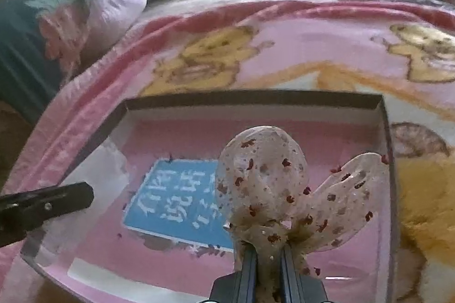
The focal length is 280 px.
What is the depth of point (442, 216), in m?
0.190
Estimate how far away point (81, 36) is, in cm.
40.2
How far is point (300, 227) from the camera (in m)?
0.129
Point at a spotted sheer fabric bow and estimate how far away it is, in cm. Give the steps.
Position in the image: (265, 199)
Opposite edges: (217, 168), (327, 249)
Size in pixels = √((327 - 217)² + (249 - 168)²) = 137 px
Physical size ≈ 6.6 cm
Depth = focal length × physical size / size in pixels = 280 × 6.6 / 137 = 13.5 cm
